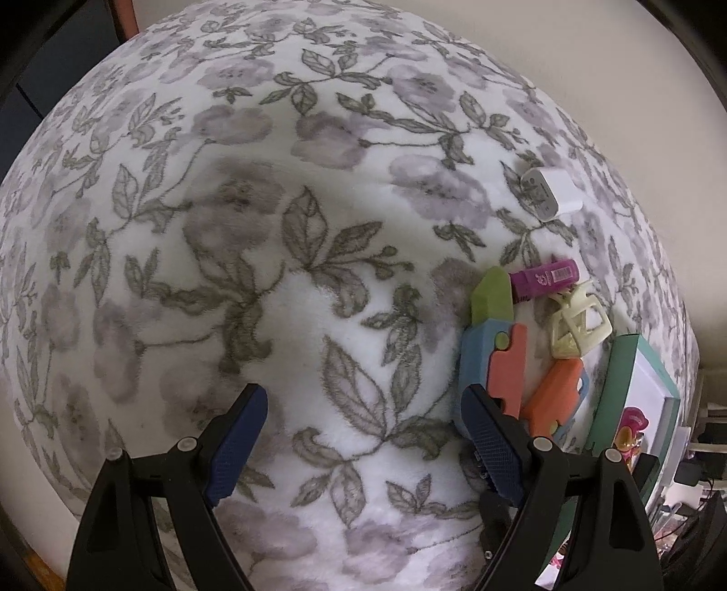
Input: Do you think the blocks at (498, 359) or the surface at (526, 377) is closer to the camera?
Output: the blocks at (498, 359)
